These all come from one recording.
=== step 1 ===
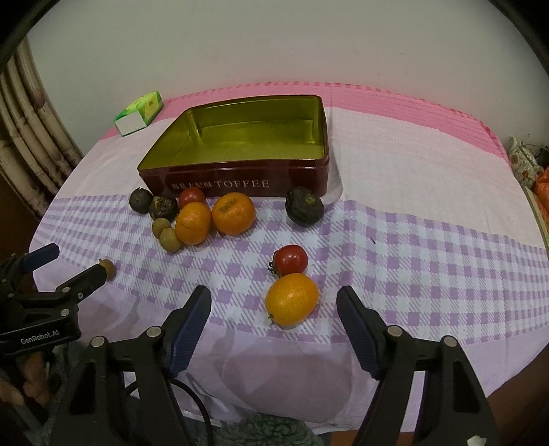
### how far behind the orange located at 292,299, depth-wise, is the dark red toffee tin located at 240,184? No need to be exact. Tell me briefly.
Roughly 0.08 m farther from the camera.

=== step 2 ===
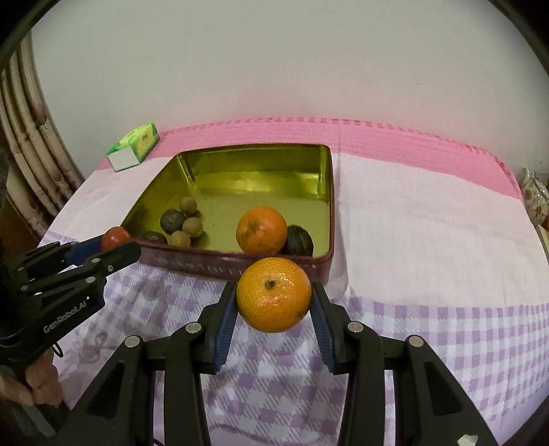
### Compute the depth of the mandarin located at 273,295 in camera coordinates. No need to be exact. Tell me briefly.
Roughly 0.10 m.

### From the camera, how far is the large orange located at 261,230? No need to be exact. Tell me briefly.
Somewhere near 0.16 m.

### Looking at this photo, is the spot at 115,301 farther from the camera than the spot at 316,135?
No

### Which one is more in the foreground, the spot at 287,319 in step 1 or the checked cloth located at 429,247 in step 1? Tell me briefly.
Should be the spot at 287,319 in step 1.

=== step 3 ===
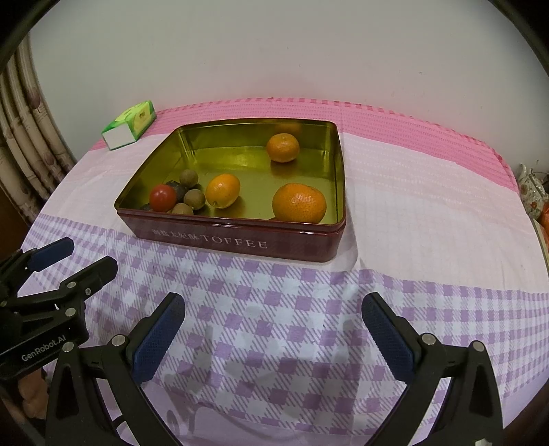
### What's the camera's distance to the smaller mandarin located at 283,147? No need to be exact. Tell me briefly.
About 0.25 m.

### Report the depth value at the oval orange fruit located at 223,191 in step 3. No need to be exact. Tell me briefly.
Somewhere near 0.21 m.

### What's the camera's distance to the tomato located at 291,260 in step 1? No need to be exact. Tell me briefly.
0.16 m, roughly.

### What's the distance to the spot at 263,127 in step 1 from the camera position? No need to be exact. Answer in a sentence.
The camera is 0.32 m from the spot at 263,127 in step 1.

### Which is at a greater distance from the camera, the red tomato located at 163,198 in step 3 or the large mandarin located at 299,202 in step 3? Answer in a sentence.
The red tomato is more distant.

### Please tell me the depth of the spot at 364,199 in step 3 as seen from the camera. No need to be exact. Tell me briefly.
0.23 m.

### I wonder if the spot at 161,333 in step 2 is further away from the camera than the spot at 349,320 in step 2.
Yes

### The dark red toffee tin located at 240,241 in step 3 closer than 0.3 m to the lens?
Yes

